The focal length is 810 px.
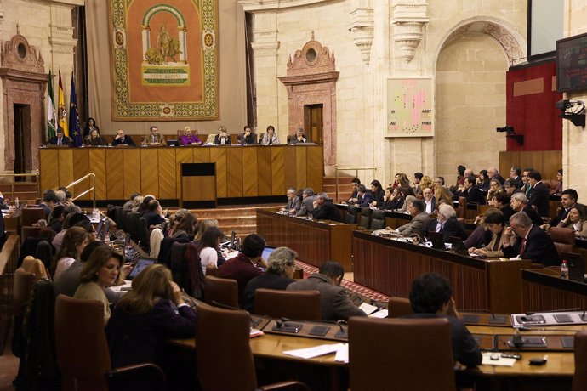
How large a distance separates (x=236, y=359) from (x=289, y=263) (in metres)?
1.79

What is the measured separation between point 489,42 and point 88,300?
14200 millimetres

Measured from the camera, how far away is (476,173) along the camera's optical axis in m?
17.4

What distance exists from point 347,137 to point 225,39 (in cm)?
428

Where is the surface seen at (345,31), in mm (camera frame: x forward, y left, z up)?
(18406, -1195, 3739)

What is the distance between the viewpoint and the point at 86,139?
57.2 feet

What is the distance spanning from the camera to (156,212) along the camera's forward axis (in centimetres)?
1038

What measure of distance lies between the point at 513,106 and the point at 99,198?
8.57 m

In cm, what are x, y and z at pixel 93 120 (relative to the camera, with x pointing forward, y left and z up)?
(1850, 460, 173)

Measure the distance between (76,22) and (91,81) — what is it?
149 cm

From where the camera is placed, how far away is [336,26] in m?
18.7

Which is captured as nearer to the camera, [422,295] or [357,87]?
[422,295]

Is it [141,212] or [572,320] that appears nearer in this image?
[572,320]

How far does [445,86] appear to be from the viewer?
55.7 ft

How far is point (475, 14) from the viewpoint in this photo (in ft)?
53.8

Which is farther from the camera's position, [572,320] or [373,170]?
[373,170]

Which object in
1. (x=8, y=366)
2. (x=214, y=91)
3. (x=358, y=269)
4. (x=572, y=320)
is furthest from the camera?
(x=214, y=91)

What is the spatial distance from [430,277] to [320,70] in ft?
51.8

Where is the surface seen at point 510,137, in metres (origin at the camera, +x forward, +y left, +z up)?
(16.33, -4.40, 1.18)

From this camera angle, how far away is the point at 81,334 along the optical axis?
432 cm

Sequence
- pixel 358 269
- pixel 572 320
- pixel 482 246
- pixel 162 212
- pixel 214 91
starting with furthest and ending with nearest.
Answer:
pixel 214 91
pixel 162 212
pixel 358 269
pixel 482 246
pixel 572 320

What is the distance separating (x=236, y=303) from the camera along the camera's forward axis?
5.48 m

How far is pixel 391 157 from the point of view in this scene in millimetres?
16641
